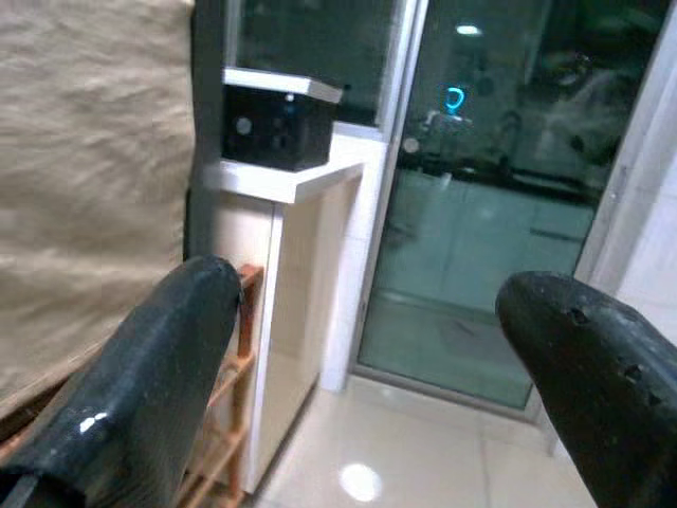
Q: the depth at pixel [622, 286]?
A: 100.8 centimetres.
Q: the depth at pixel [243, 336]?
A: 78.1 centimetres.
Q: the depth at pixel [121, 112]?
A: 37.5 centimetres.
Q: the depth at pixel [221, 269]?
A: 9.3 centimetres.
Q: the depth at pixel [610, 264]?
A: 108.3 centimetres.
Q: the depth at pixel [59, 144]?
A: 32.6 centimetres.
